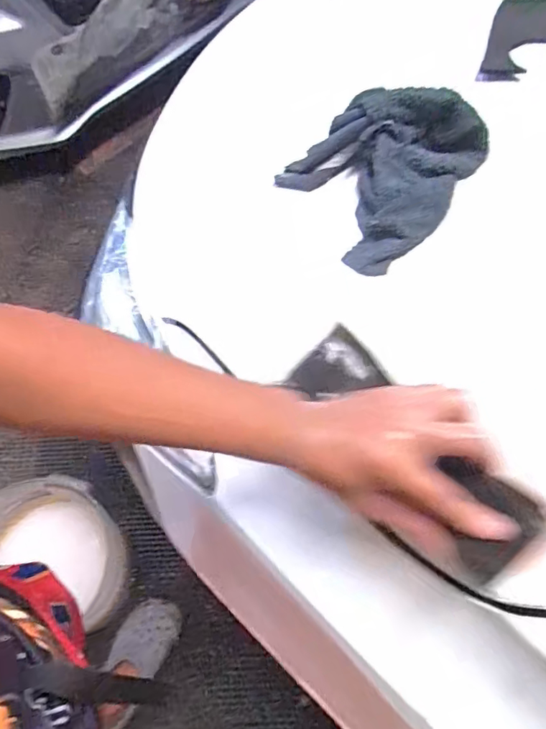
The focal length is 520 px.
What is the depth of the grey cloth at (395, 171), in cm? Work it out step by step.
Edge pixels: (342, 262), (483, 121)
Real size: about 20.9 cm
Size in the image = sqrt((483 - 342)^2 + (262 - 121)^2) = 199 px
Depth = focal length * real size / size in the image = 520 * 20.9 / 199 = 54.6 cm
